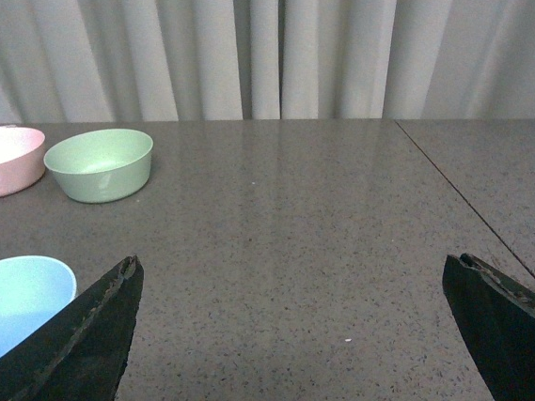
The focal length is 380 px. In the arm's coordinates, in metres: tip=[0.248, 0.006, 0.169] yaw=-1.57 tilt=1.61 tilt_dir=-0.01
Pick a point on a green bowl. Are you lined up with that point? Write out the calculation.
Green bowl: pixel (111, 175)
Going straight down, the gripper lands: below the picture
Error right in the picture ≈ -0.156 m
Error up in the picture ≈ 0.261 m
Picture right, in the arm's axes = (cos(yaw), sin(yaw)) = (cos(-1.57), sin(-1.57)) = (0.001, -1.000)
Picture up, in the arm's axes = (-sin(yaw), cos(yaw)) = (1.000, 0.001)
Move = error right × picture right + error up × picture up = -0.156 × (0.001, -1.000) + 0.261 × (1.000, 0.001) = (0.261, 0.156) m
Target = tip + move = (0.248, 0.006) + (0.261, 0.156) = (0.509, 0.162) m
Length of the move = √(0.261² + 0.156²) = 0.304 m
Lined up (within 0.02 m)? 0.304 ≥ 0.02, so no
